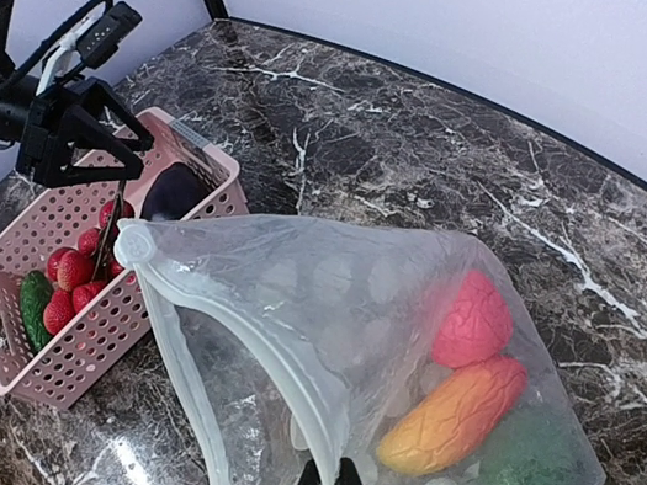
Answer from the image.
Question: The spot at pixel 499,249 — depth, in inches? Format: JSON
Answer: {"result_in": 13.7}

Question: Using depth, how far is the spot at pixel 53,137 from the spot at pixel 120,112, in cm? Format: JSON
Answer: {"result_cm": 8.5}

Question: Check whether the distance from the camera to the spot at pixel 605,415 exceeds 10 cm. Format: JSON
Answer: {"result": true}

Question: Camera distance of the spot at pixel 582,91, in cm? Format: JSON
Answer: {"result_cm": 37.5}

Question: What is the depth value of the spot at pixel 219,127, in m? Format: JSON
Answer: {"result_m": 0.536}

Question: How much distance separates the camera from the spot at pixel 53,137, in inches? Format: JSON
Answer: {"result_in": 10.2}

